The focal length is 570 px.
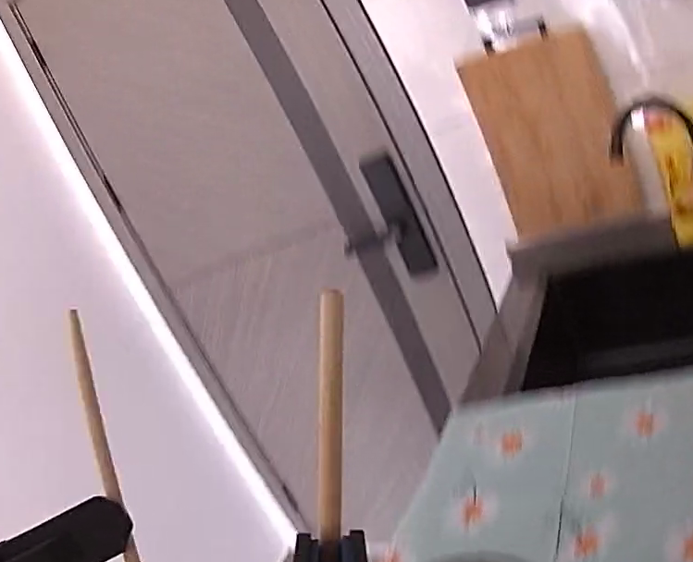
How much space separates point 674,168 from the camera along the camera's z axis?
856mm

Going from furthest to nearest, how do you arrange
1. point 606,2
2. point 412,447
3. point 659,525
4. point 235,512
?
point 235,512 → point 412,447 → point 606,2 → point 659,525

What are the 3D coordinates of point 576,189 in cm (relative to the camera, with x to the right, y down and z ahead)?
(42.0, -18.6, 98.8)

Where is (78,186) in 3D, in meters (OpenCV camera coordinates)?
(-0.770, -0.311, 1.528)

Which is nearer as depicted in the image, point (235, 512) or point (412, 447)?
point (412, 447)

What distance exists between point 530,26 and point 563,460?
75.9cm

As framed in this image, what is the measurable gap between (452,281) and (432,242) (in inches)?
3.76

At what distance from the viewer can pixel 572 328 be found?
39.84 inches

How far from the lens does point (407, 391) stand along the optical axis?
1392 mm

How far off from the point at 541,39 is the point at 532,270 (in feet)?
1.437

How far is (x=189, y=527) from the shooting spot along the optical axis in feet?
5.026

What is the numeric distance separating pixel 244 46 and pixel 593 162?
2.469 ft

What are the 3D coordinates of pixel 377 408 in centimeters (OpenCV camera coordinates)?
(8.3, 32.9, 145.2)

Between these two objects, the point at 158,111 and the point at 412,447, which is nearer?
the point at 158,111

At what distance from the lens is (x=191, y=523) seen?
1.542m

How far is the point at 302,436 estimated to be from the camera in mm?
1608

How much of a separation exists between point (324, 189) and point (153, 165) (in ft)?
1.595

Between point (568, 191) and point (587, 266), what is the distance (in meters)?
0.145

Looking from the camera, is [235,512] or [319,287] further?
[235,512]

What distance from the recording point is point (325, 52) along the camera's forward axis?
43.81 inches

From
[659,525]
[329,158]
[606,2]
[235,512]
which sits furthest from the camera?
[235,512]

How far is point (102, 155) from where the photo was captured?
1.458 m

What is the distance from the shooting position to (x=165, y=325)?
5.337 feet
